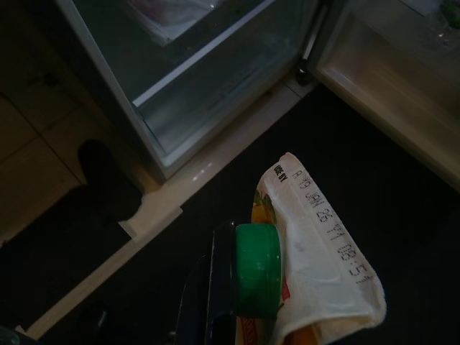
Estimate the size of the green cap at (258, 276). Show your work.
Actual span ≈ 2.8 cm
Edge pixels: (258, 223), (258, 318)
Apparent span = 318 - 223 = 95 px
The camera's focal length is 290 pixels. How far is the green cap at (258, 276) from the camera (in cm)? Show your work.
Distance from the camera = focal length · actual span / apparent span = 290 · 2.8 / 95 = 8.5 cm
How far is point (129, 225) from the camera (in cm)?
66.8
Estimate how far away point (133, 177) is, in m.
0.70
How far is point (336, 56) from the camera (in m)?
0.70
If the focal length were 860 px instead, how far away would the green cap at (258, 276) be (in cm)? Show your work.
Distance from the camera = focal length · actual span / apparent span = 860 · 2.8 / 95 = 25.3 cm
